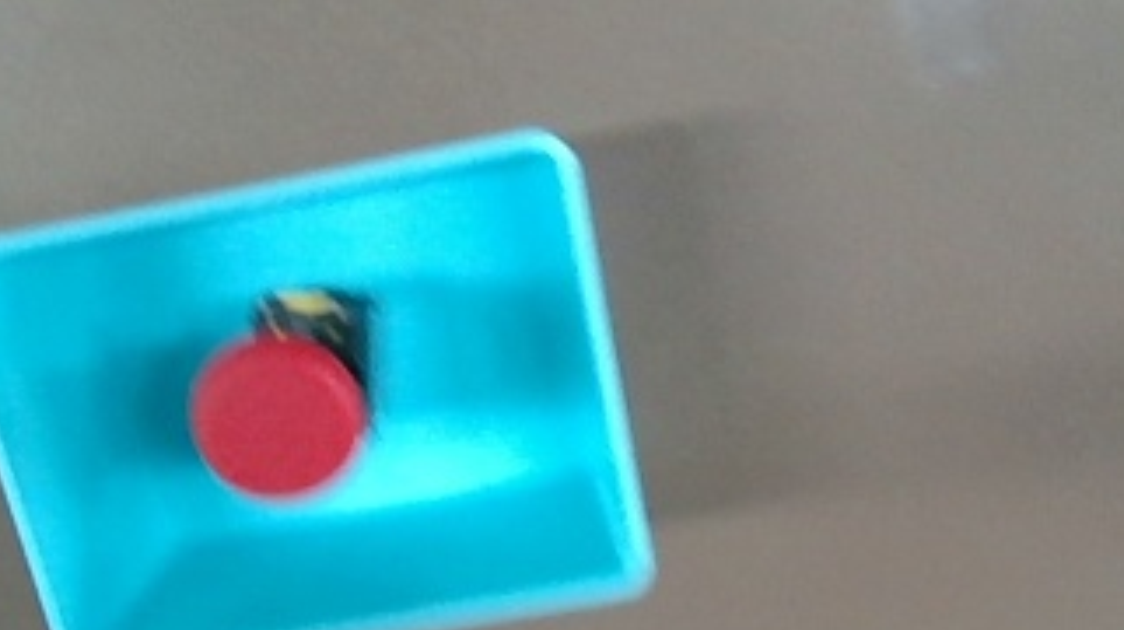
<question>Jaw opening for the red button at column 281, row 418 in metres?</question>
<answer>0.038</answer>
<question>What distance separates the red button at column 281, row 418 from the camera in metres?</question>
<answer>0.298</answer>
